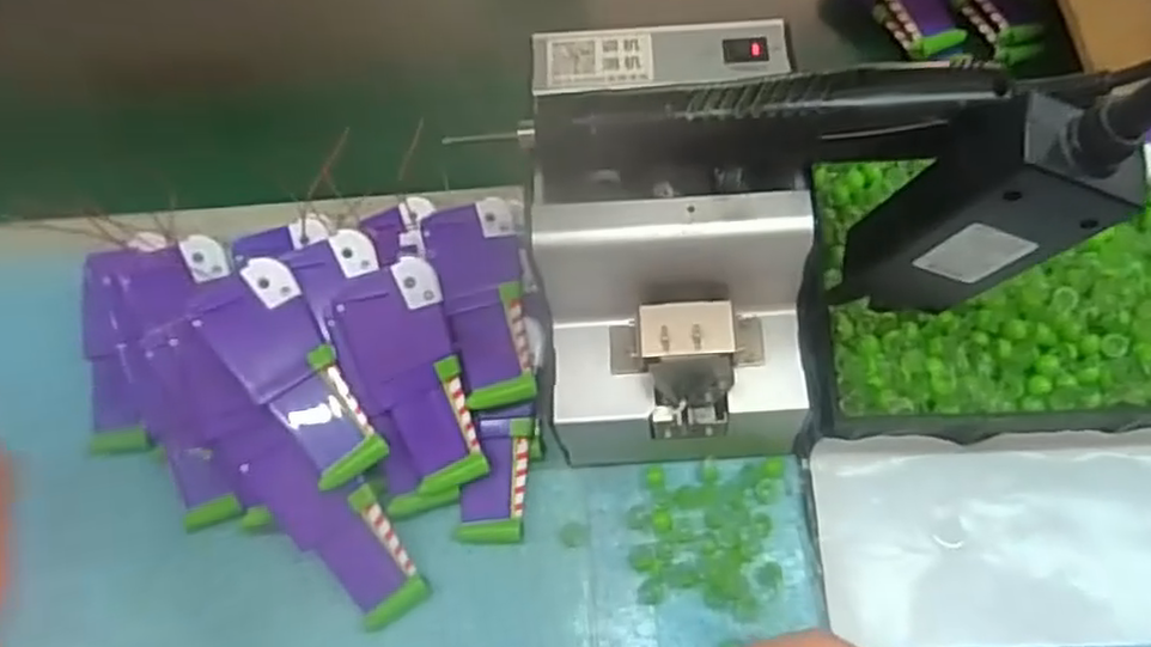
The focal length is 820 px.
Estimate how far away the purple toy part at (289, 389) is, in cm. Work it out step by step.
Edges: (236, 276), (380, 461)
Real span ~ 11.9 cm
Apparent span = sqrt((380 - 236)**2 + (461 - 276)**2) = 234 px
Distance from the camera = focal length * real span / apparent span = 820 * 11.9 / 234 = 41.7 cm
